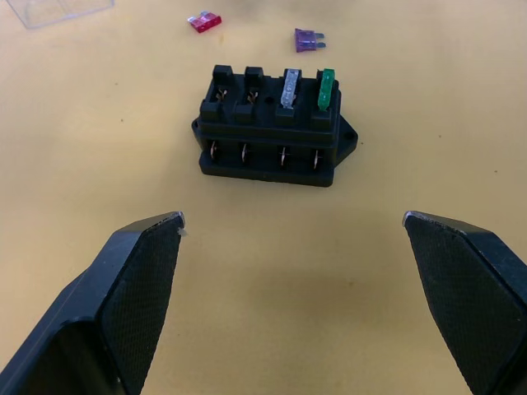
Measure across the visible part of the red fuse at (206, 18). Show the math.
True size: about 1.9 cm
Edges: (192, 26), (216, 14)
Size in the image = sqrt((216 - 192)^2 + (26 - 14)^2) = 27 px
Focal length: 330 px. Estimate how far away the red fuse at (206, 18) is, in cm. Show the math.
Depth = focal length * true size / size in the image = 330 * 1.9 / 27 = 23.2 cm
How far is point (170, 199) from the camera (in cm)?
15.0
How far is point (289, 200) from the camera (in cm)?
14.5
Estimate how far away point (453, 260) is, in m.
0.076
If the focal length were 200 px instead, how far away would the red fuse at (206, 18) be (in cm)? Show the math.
Depth = focal length * true size / size in the image = 200 * 1.9 / 27 = 14.1 cm
